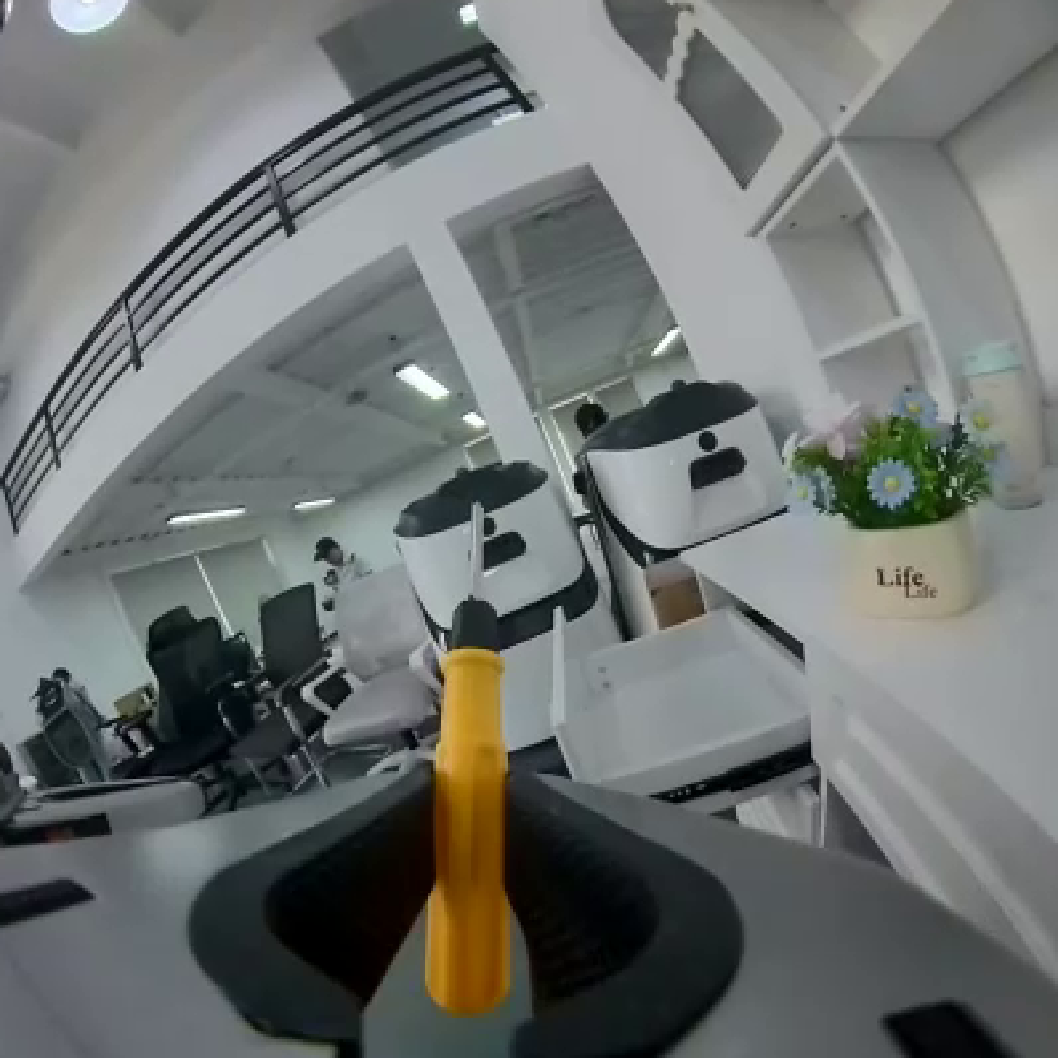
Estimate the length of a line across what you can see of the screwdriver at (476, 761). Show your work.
True size ≈ 2.0 cm
Endpoints: (434, 761), (506, 761)
Size in the image = 506 − 434 = 72 px
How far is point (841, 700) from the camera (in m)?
0.268
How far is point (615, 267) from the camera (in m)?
2.968
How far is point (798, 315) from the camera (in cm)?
51.3
